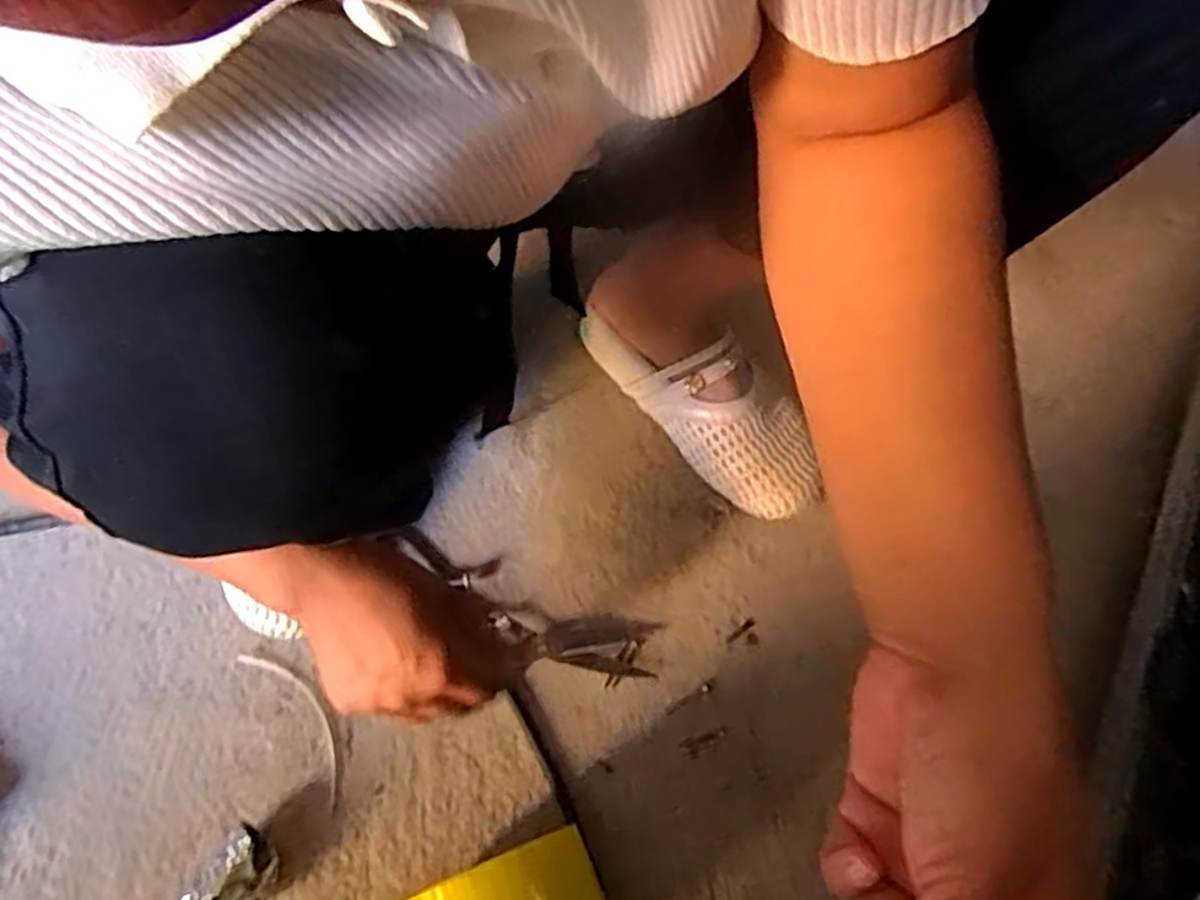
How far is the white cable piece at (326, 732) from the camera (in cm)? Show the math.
Opposite edges: (238, 654), (335, 813)
Actual size ≈ 12.6 cm
Apparent size = √((335 − 238)² + (813 − 654)²) = 186 px
Focal length ≈ 820 px
Distance from the camera = focal length × actual size / apparent size = 820 × 12.6 / 186 = 55.5 cm
